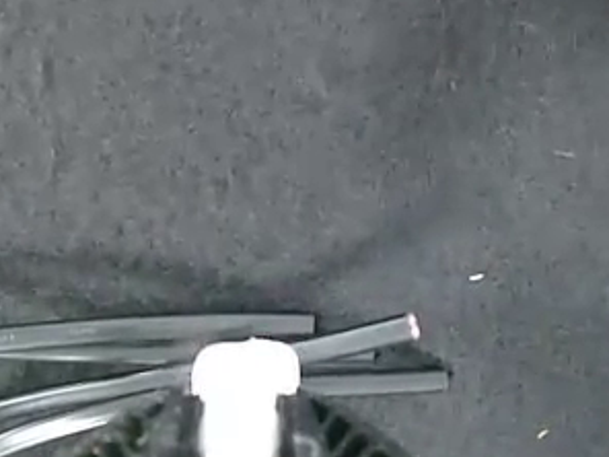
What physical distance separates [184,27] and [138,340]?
6.4 cm

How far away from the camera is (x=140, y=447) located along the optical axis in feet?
0.37

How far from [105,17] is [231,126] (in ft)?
0.10

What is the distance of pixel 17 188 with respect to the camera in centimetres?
19.3

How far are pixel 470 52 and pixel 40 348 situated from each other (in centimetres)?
10.4

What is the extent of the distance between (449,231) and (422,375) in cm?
3.1

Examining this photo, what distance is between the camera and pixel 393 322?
18.4 cm

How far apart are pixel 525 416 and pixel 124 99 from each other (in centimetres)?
10.6

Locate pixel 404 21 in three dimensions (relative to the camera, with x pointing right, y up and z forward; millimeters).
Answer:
(19, 39, 179)

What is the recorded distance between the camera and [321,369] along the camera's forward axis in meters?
0.20

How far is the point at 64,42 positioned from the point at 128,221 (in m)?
0.04

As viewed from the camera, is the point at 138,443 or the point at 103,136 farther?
the point at 103,136

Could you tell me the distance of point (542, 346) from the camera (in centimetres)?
19.3

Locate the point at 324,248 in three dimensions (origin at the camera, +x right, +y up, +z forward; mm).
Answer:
(4, -4, 191)

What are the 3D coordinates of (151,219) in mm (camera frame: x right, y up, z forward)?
(-31, 2, 192)

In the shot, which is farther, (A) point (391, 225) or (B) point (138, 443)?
(A) point (391, 225)

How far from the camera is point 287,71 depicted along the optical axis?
18.3 centimetres

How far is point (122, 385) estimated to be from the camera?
0.648 ft

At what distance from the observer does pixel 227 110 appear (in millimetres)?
186

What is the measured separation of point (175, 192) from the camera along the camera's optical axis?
190 millimetres
